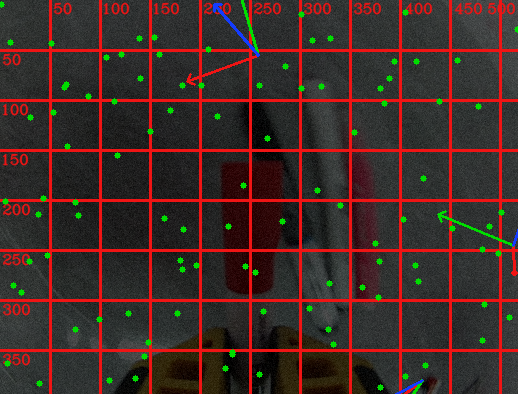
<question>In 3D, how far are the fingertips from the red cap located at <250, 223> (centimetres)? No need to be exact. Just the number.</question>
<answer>5</answer>
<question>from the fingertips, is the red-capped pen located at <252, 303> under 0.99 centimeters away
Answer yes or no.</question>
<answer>no</answer>
